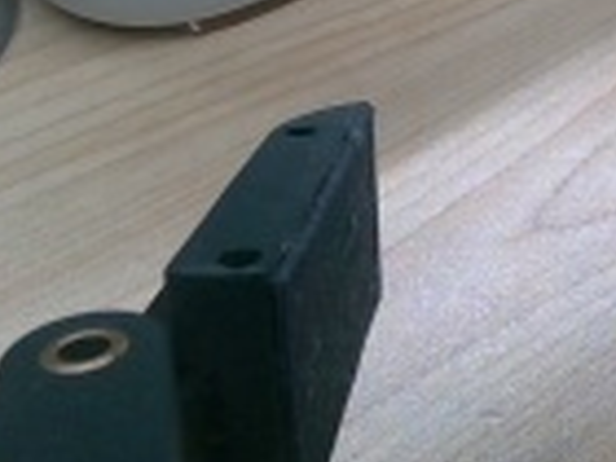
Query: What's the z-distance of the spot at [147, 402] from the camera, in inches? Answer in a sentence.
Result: It's 2.6 in away.
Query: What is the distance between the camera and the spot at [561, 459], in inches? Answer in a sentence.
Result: I'd say 5.1 in.
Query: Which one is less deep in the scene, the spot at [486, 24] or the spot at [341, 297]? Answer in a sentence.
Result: Pretty sure it's the spot at [341, 297].
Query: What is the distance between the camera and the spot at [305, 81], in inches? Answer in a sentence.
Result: I'd say 6.8 in.
